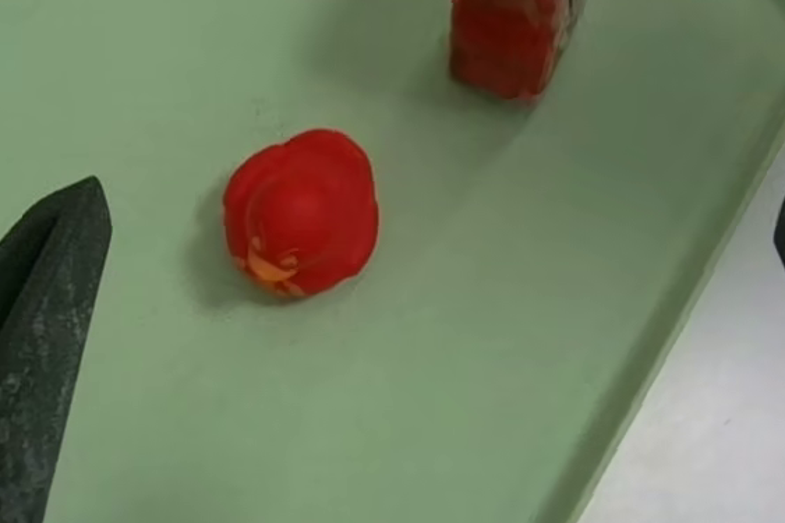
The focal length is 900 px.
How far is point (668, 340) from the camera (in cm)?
28.6
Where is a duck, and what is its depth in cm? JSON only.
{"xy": [299, 214], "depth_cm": 24.1}
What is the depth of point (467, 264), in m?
0.286
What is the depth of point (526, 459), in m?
0.270
